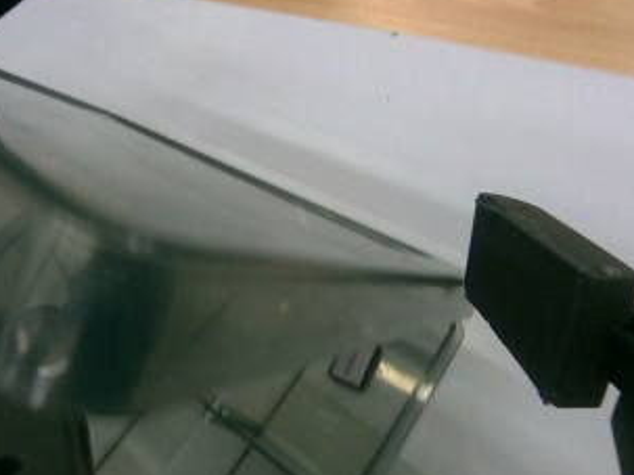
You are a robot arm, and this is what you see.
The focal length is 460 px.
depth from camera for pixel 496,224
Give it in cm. About 9.2 centimeters.
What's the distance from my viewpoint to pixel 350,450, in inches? About 6.4 inches.
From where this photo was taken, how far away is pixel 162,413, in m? About 0.183 meters.
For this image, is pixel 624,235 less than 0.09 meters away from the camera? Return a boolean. False
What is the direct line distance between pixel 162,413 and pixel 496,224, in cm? About 15.4 centimeters.
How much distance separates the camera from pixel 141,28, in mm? About 360 millimeters.
